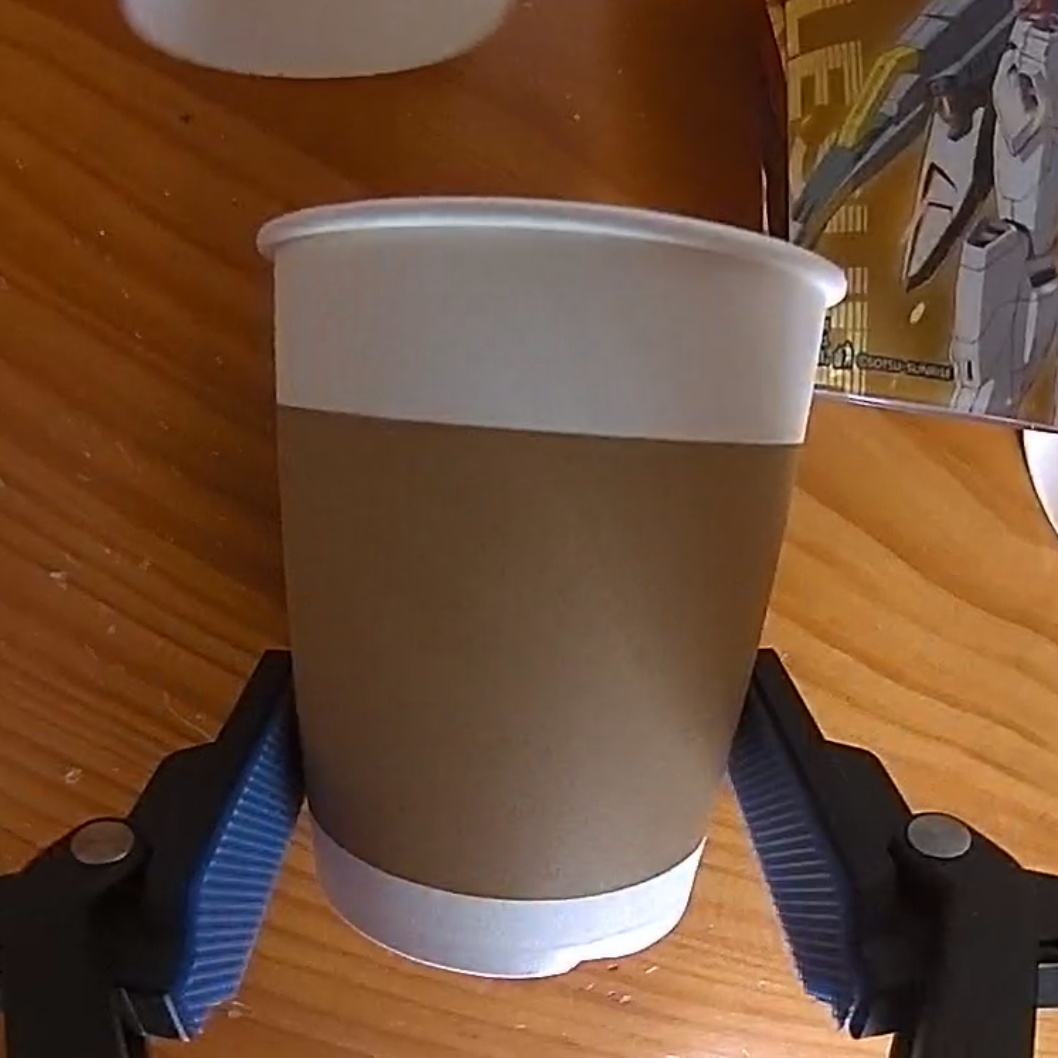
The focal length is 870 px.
From the camera's view, would pushing the robot-print cup at pixel (951, 54) on its right side make it slide toward the brown sleeve at pixel (526, 592)?
(A) no
(B) yes
B
For a vector drawn from the robot-print cup at pixel (951, 54) to the brown sleeve at pixel (526, 592) in image coordinates, does its horizontal component point right or left?
(A) left
(B) right
A
